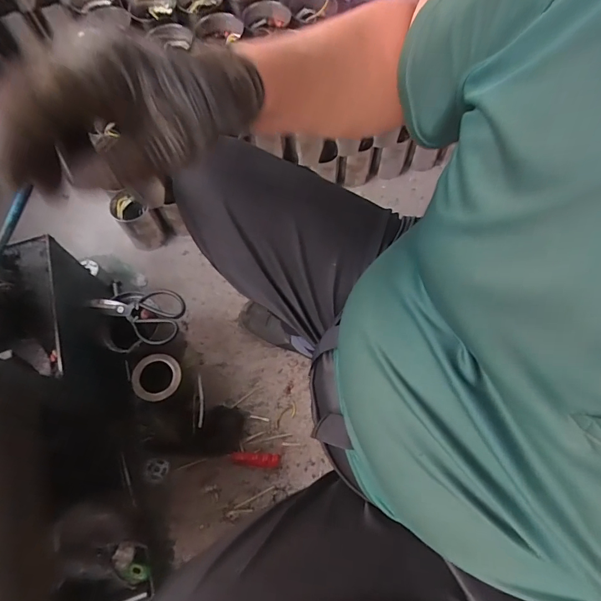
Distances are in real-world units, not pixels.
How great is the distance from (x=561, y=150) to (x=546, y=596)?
0.33m

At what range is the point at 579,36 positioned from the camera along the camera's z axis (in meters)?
0.20

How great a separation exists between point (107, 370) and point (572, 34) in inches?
34.96

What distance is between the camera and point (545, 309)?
22.3cm

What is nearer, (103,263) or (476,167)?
(476,167)

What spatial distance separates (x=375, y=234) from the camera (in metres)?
0.55

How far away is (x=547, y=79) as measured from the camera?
0.693 feet

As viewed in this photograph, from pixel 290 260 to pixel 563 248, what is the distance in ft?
1.16

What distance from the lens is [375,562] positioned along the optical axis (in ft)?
1.23

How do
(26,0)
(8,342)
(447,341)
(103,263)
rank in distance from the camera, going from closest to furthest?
(447,341) < (8,342) < (103,263) < (26,0)

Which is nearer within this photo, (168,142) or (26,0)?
(168,142)

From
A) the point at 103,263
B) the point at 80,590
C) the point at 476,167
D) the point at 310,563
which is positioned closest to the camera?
the point at 476,167

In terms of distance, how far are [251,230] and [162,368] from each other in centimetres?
39.2

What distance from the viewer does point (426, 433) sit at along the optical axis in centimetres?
31.8

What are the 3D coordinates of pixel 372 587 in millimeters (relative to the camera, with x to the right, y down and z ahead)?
(62, 248, 360)

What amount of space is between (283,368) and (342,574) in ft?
1.84

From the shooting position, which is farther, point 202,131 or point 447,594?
point 447,594

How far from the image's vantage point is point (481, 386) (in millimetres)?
297

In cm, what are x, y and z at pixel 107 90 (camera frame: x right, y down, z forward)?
(-9.8, -10.7, 21.3)

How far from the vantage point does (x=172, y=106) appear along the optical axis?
232mm

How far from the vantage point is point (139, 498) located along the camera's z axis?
0.76 m

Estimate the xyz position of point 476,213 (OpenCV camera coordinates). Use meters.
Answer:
(0.107, -0.053, 0.252)

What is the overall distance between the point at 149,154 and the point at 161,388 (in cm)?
60.7
